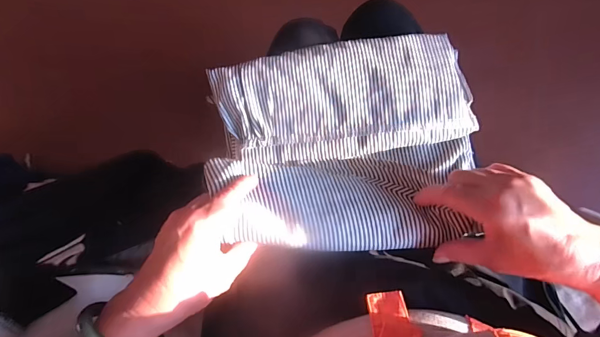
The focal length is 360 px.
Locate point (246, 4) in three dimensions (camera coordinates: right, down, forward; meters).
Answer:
(-0.269, -0.831, 1.845)

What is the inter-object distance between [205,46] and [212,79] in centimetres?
157.8

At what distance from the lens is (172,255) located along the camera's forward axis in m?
0.266

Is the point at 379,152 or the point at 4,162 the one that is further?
the point at 4,162

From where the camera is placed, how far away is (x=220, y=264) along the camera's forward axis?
0.294 meters

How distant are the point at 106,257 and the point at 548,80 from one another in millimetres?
1655

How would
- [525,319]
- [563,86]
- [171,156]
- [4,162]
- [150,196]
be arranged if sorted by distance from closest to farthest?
[525,319]
[150,196]
[4,162]
[563,86]
[171,156]

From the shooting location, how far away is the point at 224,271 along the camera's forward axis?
297 mm

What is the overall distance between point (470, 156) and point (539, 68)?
1.404m

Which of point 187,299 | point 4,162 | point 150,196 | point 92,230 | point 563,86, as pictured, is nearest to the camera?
point 187,299

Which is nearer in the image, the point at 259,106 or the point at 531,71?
the point at 259,106

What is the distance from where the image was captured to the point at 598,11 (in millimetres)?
1254

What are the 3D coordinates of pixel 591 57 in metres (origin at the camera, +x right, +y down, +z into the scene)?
(1.034, -0.395, 1.292)

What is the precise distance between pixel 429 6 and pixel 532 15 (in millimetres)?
471

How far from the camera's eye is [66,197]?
18.08 inches

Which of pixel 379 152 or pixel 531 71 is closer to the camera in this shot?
pixel 379 152

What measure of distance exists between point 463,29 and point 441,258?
170.7 cm

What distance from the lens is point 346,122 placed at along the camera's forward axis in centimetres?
38.7

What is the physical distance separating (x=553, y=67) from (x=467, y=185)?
148.3 centimetres

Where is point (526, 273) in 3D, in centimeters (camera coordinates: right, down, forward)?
(17.2, 8.0, 27.8)

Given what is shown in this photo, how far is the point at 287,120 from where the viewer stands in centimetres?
38.7

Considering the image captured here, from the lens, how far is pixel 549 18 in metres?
1.418

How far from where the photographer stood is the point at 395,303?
0.291 meters
